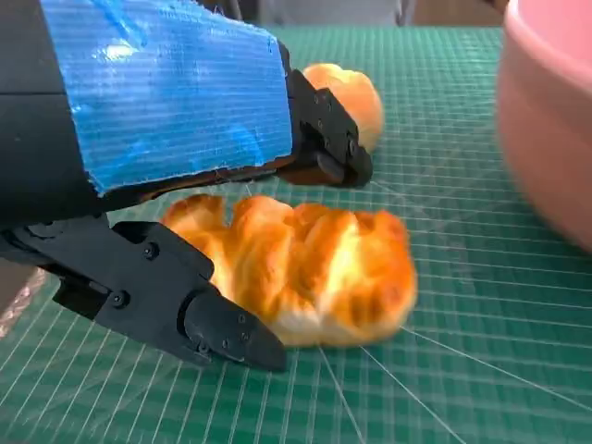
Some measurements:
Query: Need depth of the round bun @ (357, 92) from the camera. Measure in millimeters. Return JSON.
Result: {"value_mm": 217}
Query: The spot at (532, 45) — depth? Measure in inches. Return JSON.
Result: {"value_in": 5.1}
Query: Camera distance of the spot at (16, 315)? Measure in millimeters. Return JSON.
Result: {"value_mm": 171}
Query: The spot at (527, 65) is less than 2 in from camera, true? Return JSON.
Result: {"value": false}
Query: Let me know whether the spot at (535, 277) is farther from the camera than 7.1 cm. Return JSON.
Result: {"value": true}
